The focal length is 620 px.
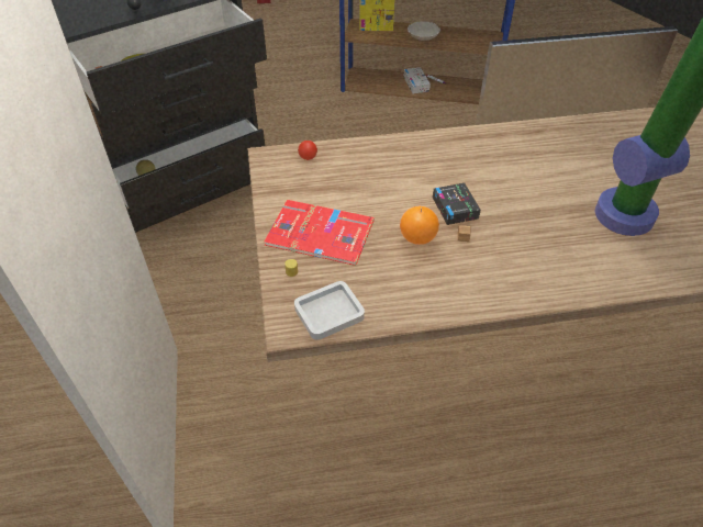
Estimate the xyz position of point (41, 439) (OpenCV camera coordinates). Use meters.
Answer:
(-0.861, 0.489, 1.734)

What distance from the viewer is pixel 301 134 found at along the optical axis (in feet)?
8.800

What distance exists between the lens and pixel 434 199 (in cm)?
128.5

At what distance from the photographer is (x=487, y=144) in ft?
4.654

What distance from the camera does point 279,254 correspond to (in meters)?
1.189

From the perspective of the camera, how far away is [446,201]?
1249 mm

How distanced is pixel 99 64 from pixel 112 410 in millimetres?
1186

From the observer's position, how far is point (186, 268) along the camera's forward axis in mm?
2163

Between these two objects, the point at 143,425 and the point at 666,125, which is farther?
the point at 143,425

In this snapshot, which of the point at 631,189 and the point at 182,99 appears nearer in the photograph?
the point at 631,189

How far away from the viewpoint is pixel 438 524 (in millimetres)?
1580

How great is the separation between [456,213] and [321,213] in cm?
26.7

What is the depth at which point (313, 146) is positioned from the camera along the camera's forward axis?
4.442ft

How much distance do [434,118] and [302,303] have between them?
1867 mm

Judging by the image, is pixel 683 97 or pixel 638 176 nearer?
pixel 683 97

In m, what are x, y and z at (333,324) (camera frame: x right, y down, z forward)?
(-0.031, 0.103, 1.056)

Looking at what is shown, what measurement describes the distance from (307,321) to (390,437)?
2.632 feet
